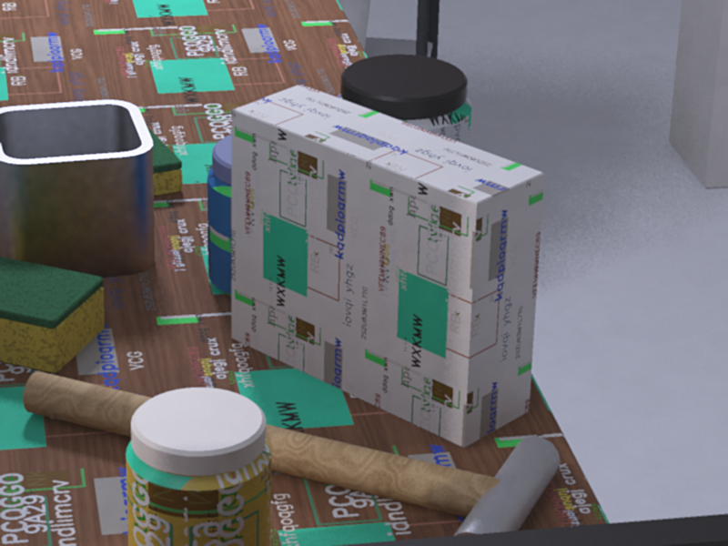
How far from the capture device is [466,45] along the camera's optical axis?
4.268 meters

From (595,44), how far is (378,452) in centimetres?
312.4

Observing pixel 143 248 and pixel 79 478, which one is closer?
pixel 79 478

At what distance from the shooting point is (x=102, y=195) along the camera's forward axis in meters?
1.466

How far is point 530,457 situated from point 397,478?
3.02 inches

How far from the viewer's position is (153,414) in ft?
3.699

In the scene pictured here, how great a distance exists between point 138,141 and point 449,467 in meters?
0.382

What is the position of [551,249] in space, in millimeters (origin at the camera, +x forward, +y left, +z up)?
(3455, -291, 36)

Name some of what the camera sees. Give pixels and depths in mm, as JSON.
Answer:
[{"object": "jar", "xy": [198, 471], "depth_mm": 1099}, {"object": "box", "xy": [385, 260], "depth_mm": 1297}]

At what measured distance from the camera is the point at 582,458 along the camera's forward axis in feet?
9.483

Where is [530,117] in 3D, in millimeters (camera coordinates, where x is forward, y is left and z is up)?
(3943, -297, 276)

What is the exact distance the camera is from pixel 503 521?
3.905ft

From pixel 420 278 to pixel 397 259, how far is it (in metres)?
0.019

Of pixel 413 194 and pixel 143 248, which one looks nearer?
pixel 413 194

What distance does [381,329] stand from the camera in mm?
1318

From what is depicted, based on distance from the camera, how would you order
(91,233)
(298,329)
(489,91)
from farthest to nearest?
1. (489,91)
2. (91,233)
3. (298,329)

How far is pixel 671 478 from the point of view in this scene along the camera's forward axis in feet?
9.354

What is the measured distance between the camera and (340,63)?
1.867m
